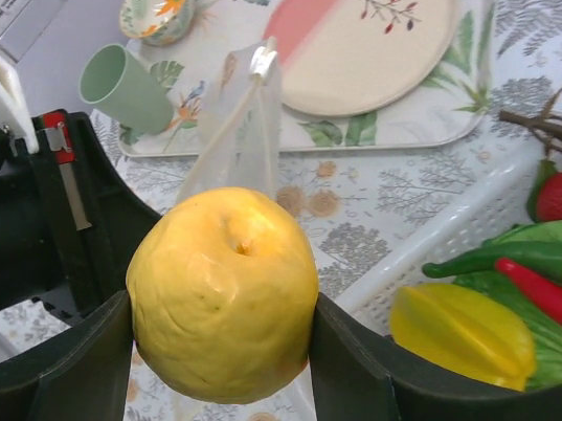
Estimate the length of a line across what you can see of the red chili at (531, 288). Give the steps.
Physical span ≈ 1.4 cm
Opposite edges: (526, 296), (541, 277)
Span in pixels = √((541 - 526)² + (296 - 277)²) = 24 px
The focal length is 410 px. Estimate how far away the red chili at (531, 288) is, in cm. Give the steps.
Depth = focal length · physical span / span in pixels = 410 · 1.4 / 24 = 23.9 cm
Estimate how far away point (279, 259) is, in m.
0.126
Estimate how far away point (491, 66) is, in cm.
37.5
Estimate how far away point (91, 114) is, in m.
0.646
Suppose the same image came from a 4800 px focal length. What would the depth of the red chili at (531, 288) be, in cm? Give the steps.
Depth = focal length · physical span / span in pixels = 4800 · 1.4 / 24 = 280.0 cm
